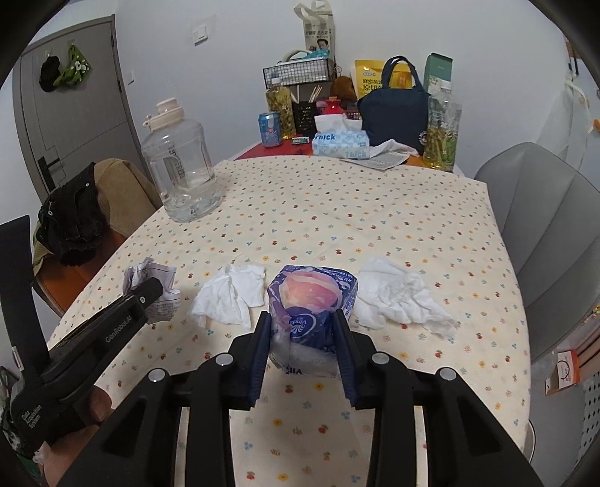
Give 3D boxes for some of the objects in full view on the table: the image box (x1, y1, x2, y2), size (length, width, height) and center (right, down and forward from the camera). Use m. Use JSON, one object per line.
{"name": "crumpled white tissue", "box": [353, 257, 459, 338], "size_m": [0.117, 0.059, 0.049], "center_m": [0.090, 0.055, 0.194]}
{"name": "crumpled white tissue", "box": [190, 264, 266, 330], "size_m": [0.094, 0.060, 0.024], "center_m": [-0.071, 0.056, 0.238]}

